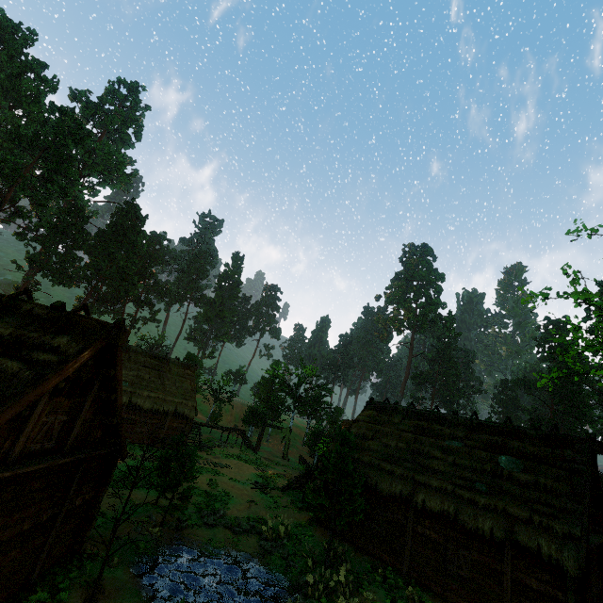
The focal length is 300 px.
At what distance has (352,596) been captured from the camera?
11.5 metres

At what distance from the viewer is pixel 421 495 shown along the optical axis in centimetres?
1443

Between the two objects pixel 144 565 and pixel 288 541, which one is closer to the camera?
pixel 144 565

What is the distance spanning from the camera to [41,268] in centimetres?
4191

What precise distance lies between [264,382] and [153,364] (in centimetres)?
3169

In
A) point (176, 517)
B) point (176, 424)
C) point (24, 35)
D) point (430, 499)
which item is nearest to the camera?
point (430, 499)

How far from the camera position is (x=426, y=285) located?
7962cm

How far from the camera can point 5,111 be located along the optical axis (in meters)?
47.8

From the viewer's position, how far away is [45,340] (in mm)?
8430

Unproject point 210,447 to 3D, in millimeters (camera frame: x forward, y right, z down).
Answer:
(30969, -9339, 14952)

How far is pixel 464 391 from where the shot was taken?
66.4m

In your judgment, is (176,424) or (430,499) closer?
(430,499)

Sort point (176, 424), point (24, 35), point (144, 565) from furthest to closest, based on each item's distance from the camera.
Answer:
point (24, 35) > point (176, 424) > point (144, 565)

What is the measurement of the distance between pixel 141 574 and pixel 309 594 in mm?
6645

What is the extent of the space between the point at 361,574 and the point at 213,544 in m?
7.17

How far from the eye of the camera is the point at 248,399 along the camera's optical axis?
76.4 meters

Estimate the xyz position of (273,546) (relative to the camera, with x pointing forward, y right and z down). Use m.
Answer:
(15.36, -1.42, 12.50)

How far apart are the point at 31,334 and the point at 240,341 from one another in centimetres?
6630

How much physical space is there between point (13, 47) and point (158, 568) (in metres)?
78.7

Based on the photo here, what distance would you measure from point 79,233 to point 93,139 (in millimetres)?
32728

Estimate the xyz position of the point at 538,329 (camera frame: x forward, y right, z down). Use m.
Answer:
(65.94, 51.82, 6.08)

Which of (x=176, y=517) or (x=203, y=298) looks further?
(x=203, y=298)

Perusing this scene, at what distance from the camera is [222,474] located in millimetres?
23578
